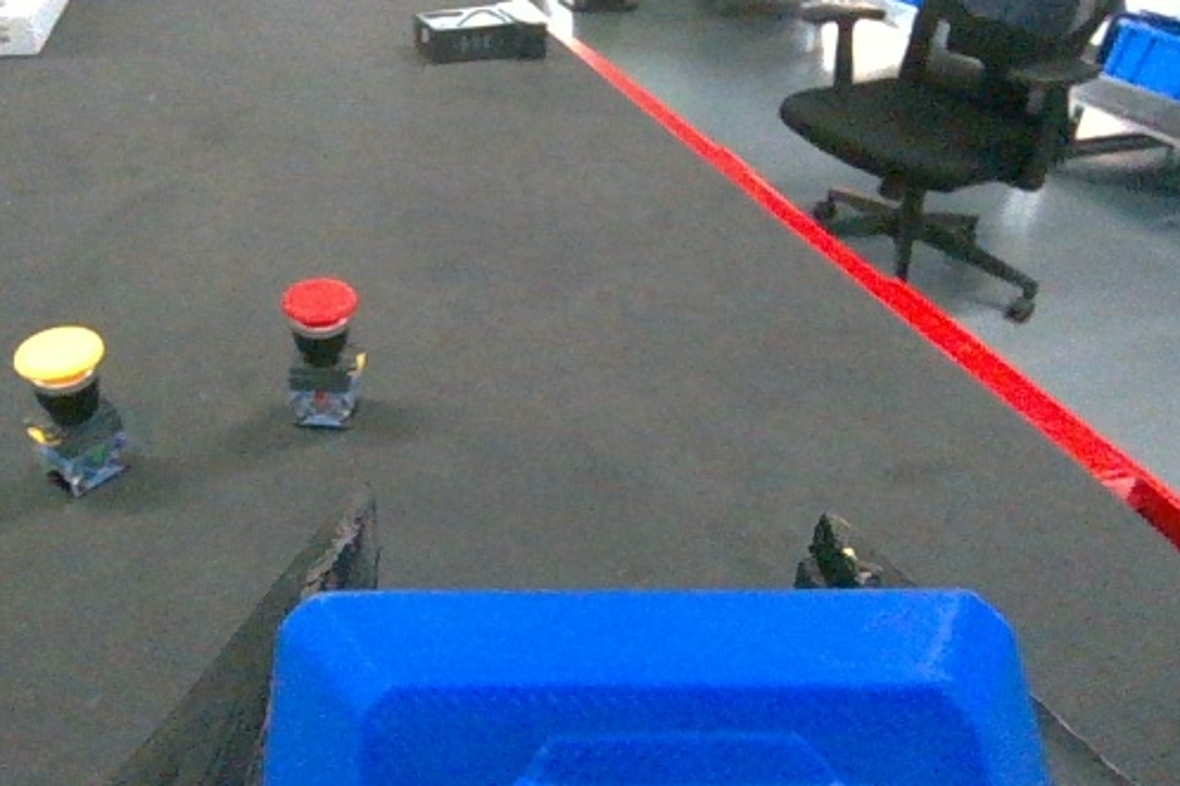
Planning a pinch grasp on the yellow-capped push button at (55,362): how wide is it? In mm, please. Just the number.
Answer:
39
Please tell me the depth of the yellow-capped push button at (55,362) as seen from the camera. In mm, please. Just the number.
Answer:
448
